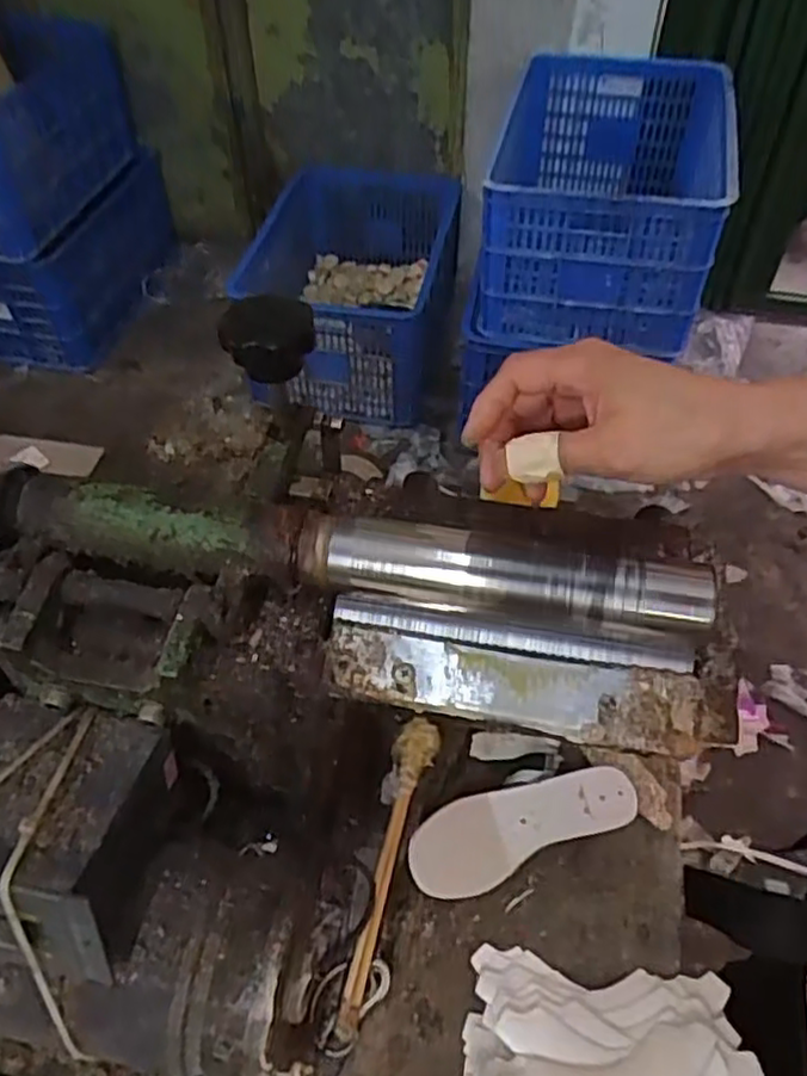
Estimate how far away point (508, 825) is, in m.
0.493
